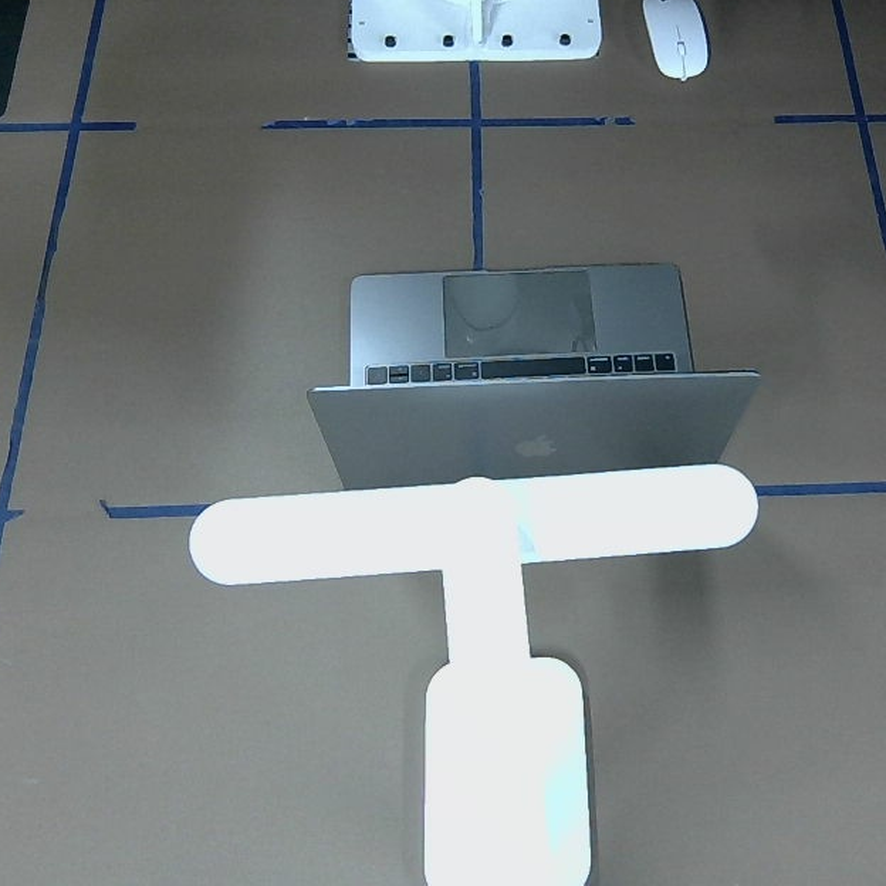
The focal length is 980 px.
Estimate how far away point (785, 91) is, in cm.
103.1
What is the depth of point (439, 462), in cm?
74.6
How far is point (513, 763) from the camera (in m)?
0.430
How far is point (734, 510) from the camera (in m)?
0.482
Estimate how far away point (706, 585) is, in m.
0.815
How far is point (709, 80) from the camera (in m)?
1.031
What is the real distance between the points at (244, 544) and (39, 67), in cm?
77.0
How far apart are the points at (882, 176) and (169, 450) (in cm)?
73.4
